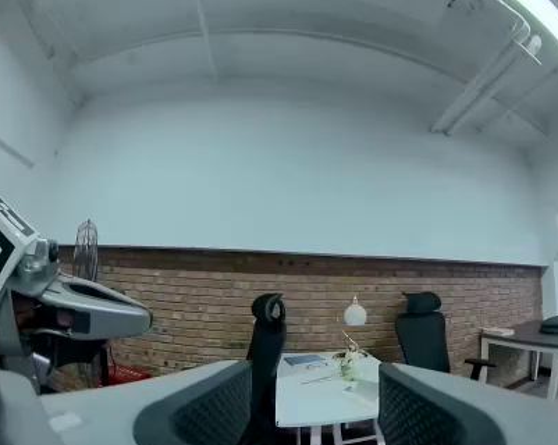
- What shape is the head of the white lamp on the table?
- The lamp's head is rounded, like a globe or dome.
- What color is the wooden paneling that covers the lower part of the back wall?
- The lower part of the back wall is brown brick, not wooden paneling.
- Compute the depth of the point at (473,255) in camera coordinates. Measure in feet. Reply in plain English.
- It's roughly 4.4 feet from the lens.
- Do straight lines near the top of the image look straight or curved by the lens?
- Curved by wide-angle distortion
